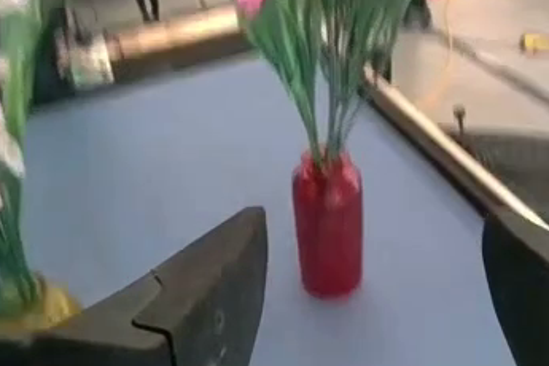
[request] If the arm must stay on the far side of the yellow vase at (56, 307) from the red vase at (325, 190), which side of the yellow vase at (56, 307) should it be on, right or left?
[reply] left
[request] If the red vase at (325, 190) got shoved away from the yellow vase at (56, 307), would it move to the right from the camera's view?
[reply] yes
